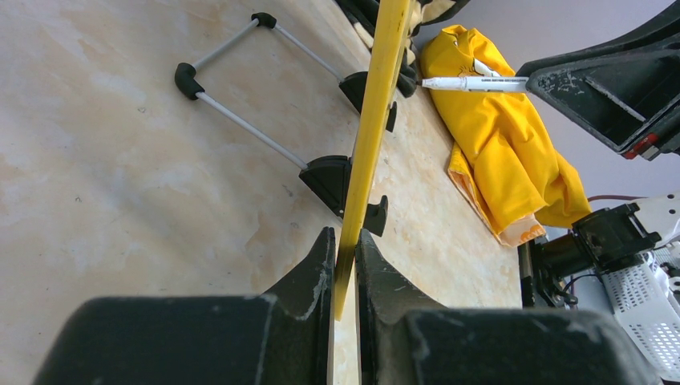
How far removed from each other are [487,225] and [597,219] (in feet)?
0.591

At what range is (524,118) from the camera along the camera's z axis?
1.759 feet

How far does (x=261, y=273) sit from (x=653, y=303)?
57.6cm

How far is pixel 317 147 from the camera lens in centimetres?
28.8

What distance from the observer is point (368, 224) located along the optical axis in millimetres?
252

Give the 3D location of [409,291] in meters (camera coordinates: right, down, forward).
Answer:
(0.016, 0.025, 0.086)

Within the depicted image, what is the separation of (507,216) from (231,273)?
0.413 m

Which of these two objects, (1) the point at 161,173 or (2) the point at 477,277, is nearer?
(1) the point at 161,173

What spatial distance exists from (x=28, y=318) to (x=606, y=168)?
0.973 m

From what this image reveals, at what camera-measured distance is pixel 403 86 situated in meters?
0.509

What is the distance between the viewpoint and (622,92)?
22.4 centimetres

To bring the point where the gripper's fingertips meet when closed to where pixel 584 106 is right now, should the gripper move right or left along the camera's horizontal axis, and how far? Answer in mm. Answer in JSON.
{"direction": "right", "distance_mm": 162}

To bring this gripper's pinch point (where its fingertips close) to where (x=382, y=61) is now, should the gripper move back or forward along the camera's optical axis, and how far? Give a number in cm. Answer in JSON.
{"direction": "back", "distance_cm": 6.5}

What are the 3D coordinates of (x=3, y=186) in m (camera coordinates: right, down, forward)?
(-0.129, -0.002, 0.129)

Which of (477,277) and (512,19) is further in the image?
(512,19)

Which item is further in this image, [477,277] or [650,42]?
[477,277]

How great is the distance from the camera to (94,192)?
5.90 inches

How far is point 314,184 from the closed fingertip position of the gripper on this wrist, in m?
0.084

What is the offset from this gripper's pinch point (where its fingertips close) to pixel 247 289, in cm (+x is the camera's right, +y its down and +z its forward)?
(-5.1, 3.1, 3.1)

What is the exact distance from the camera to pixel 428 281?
0.311 meters

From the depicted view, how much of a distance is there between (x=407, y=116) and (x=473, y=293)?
24.5 centimetres

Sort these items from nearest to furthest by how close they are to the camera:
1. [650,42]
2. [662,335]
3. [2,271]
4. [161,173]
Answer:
[2,271]
[161,173]
[650,42]
[662,335]

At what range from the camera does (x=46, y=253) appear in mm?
128

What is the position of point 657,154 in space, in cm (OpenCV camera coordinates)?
(20.7, -2.5, 22.7)

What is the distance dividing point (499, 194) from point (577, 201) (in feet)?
0.584

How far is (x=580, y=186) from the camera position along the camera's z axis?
56.9cm

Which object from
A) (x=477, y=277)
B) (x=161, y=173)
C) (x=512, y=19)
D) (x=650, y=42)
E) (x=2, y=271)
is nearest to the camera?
(x=2, y=271)
